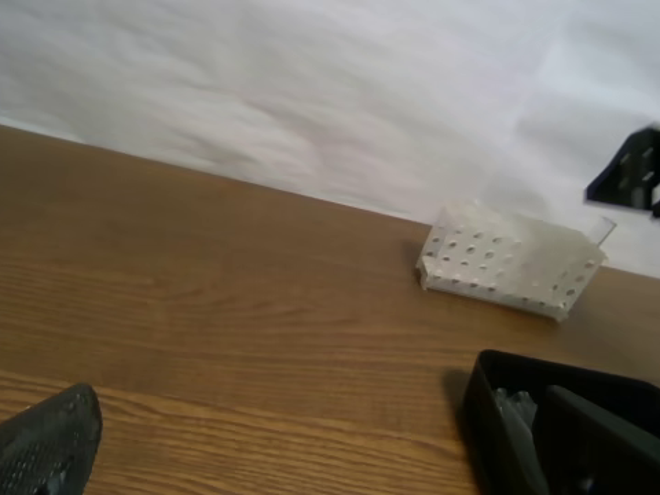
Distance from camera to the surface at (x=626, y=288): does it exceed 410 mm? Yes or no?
yes
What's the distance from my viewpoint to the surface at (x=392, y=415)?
Roughly 335 mm from the viewpoint.
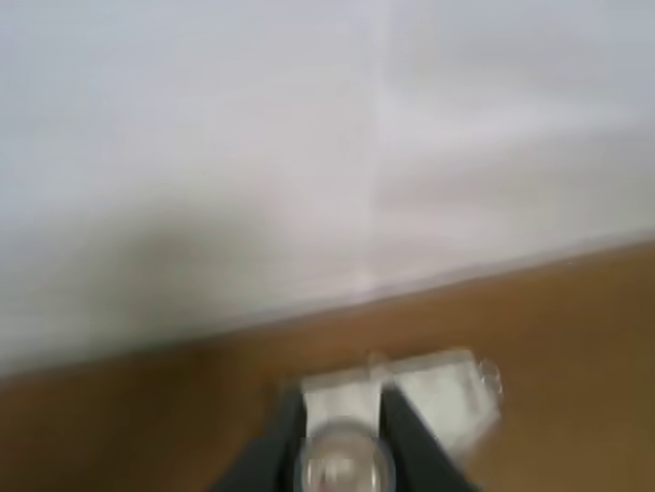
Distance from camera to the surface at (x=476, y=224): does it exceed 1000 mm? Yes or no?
no
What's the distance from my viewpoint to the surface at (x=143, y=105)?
Roughly 304 mm from the viewpoint.
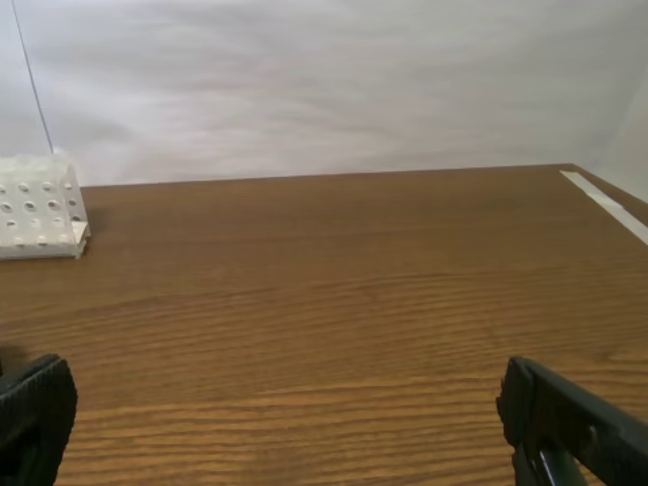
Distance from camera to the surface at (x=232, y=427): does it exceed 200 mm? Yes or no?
yes
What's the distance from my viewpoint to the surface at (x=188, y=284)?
Roughly 414 mm from the viewpoint.
